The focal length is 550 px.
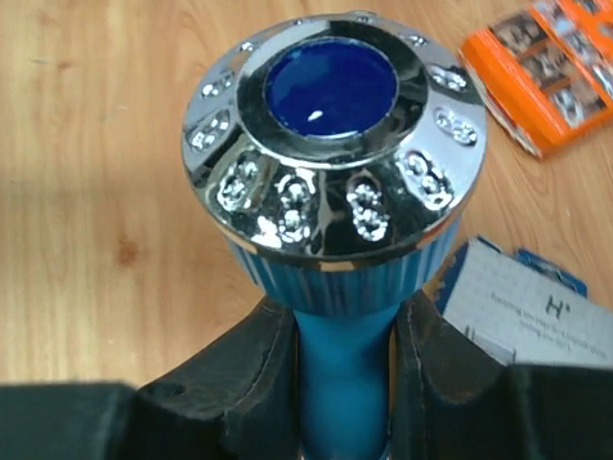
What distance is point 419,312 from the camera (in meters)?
0.108

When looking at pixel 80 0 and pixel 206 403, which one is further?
pixel 80 0

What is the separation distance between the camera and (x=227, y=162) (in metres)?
0.069

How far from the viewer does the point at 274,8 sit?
390mm

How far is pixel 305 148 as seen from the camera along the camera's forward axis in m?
0.067

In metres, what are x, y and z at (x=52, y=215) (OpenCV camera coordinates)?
(-0.140, -0.008, 0.316)

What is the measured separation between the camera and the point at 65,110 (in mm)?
340

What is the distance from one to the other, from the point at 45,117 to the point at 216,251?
131 millimetres

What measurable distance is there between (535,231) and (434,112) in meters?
0.314

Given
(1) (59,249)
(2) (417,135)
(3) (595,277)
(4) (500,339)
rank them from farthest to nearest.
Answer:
(3) (595,277), (1) (59,249), (4) (500,339), (2) (417,135)

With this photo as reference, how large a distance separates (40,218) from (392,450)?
26.4cm

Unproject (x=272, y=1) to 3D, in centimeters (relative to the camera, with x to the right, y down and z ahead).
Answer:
(-2.3, -16.2, 39.1)

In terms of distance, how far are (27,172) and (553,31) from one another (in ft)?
1.180

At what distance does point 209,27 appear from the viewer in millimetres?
376

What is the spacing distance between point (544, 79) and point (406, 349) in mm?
337

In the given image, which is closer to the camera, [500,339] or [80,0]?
[500,339]

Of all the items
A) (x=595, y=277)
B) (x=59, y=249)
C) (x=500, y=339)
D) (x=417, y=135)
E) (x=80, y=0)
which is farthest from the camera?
(x=80, y=0)

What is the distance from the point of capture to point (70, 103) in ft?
1.123

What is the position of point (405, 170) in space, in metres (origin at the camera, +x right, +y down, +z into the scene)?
(0.012, -0.007, 0.065)

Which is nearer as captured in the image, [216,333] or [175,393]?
[175,393]

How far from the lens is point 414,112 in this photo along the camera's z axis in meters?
0.068

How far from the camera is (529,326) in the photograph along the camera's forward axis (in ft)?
0.958

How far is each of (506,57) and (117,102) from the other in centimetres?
25.8
